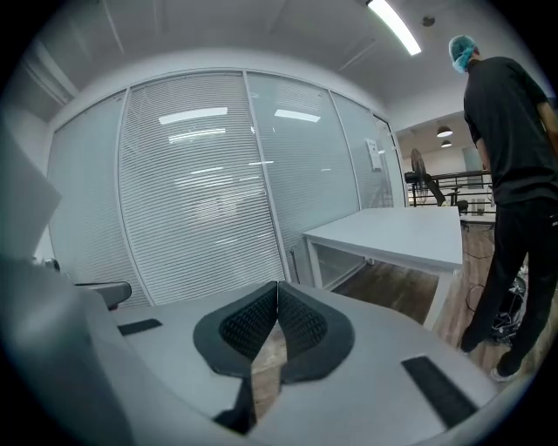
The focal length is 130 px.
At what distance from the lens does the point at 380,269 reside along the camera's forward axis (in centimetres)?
126.7

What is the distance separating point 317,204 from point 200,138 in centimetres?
107.0

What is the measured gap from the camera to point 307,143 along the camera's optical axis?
3.589 feet

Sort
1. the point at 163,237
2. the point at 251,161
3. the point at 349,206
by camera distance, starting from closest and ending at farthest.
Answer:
1. the point at 163,237
2. the point at 251,161
3. the point at 349,206

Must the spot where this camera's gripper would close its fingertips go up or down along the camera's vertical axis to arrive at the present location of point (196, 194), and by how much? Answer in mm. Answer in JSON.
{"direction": "up", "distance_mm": 230}

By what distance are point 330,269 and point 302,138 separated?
127.3cm

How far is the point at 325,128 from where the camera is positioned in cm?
117.8

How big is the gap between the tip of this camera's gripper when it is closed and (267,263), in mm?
928

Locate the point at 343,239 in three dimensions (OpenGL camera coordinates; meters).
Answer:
(0.364, -0.104, -0.718)

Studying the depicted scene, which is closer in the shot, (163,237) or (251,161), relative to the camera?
(163,237)

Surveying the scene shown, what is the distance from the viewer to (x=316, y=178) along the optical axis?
113.5 cm

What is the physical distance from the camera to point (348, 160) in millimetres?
1306

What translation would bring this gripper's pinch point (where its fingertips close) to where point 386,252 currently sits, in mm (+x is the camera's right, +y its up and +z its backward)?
(456, -78, -354)

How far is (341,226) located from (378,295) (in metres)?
0.772

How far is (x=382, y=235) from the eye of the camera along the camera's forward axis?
608 millimetres

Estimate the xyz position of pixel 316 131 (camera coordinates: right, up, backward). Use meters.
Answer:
(0.353, 0.880, -1.130)

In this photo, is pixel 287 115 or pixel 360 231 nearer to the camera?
pixel 360 231

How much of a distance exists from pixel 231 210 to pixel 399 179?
307.5 centimetres

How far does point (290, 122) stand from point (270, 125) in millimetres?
206

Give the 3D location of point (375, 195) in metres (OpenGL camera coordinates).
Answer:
(1.281, 0.346, -1.536)

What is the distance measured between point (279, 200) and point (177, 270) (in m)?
0.894

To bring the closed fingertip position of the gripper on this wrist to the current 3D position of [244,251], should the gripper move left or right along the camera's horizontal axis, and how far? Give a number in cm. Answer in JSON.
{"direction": "left", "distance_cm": 25.0}

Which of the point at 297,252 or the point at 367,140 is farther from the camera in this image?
the point at 367,140

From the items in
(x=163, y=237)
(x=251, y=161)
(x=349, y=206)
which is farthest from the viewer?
(x=349, y=206)

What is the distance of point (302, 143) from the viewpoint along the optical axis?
107.6cm

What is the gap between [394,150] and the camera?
200.8cm

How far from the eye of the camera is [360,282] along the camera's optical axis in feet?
3.905
